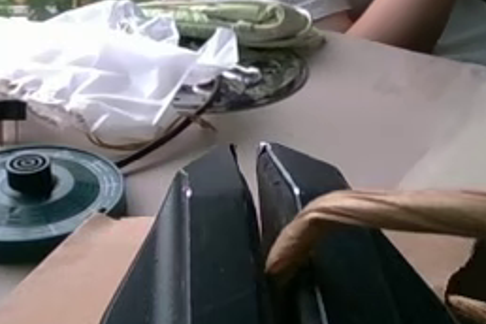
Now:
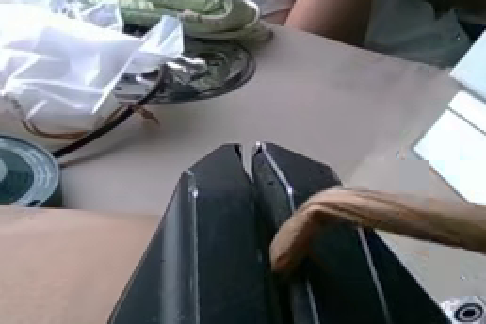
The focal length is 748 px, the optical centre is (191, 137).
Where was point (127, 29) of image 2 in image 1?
[182, 41]
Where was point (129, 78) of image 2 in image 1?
[186, 89]
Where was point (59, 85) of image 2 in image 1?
[120, 99]
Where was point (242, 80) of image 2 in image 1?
[295, 87]
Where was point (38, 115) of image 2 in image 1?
[102, 128]
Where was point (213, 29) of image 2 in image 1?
[267, 37]
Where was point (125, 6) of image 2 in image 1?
[180, 19]
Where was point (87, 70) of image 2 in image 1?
[146, 83]
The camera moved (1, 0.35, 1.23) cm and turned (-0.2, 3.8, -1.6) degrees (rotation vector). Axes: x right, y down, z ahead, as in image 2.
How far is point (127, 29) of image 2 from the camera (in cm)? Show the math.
In image 1: (182, 41)
Lens distortion: small
Corrected for the turn = (182, 41) rotated by (0.2, -3.8, 1.6) degrees = (135, 37)
Parallax in x = 135 - 127 = 8 px, too small to triangulate
Depth by eye ~ 65.8 cm
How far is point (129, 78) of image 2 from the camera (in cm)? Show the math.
In image 1: (186, 89)
Lens distortion: small
Corrected for the turn = (186, 89) rotated by (0.2, -3.8, 1.6) degrees = (138, 85)
Parallax in x = 138 - 129 = 9 px, too small to triangulate
Depth by eye ~ 54.2 cm
